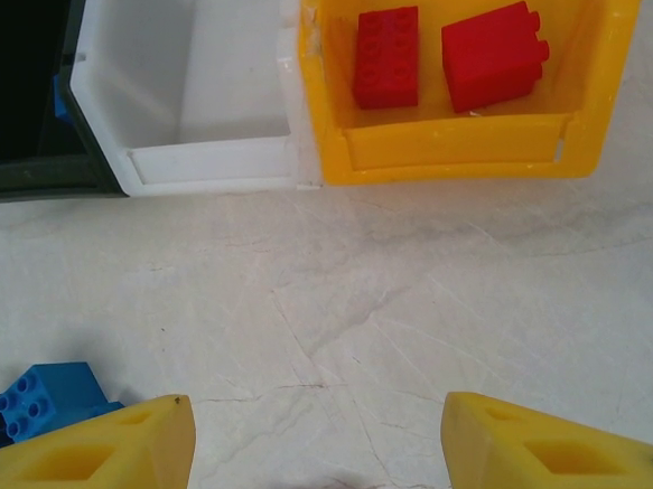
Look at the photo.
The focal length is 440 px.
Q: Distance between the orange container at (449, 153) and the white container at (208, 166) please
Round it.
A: approx 12 centimetres
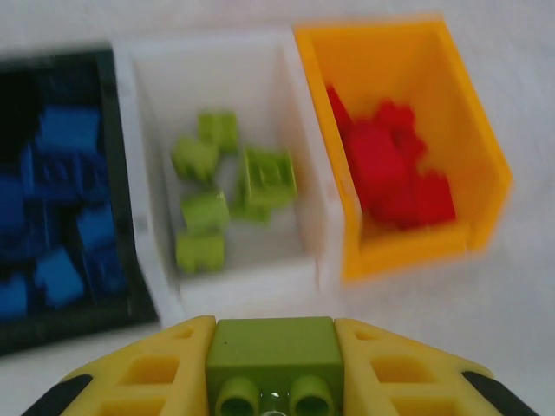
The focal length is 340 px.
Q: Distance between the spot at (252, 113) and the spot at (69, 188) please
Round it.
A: approx 15 centimetres
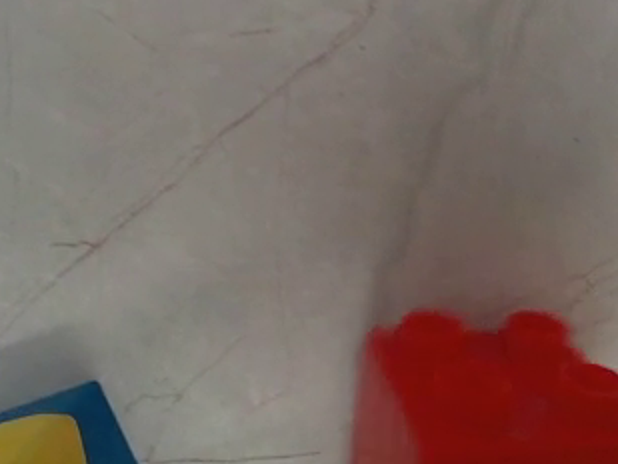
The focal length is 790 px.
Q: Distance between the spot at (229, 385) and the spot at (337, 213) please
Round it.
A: approx 4 centimetres
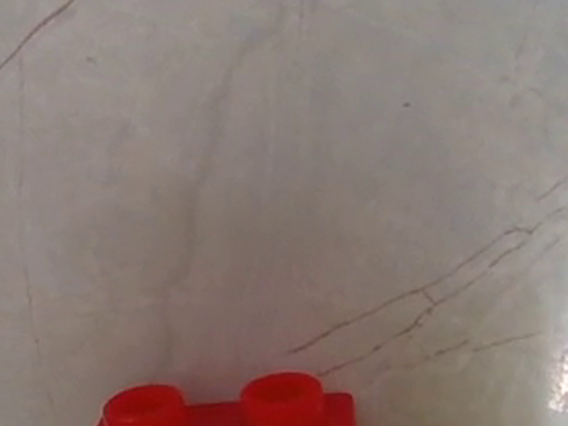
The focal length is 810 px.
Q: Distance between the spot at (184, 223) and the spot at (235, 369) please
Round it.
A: approx 2 centimetres
